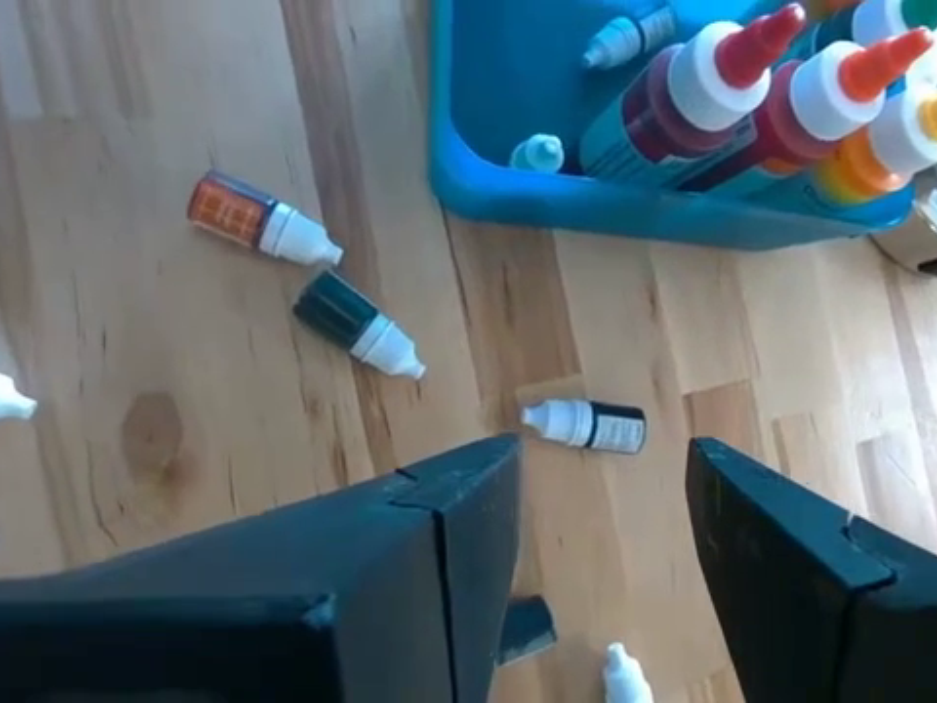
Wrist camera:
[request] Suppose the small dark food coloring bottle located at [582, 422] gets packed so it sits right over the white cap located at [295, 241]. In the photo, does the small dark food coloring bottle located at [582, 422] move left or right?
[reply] left
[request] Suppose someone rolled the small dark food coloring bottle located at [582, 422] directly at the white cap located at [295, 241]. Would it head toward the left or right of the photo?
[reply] left
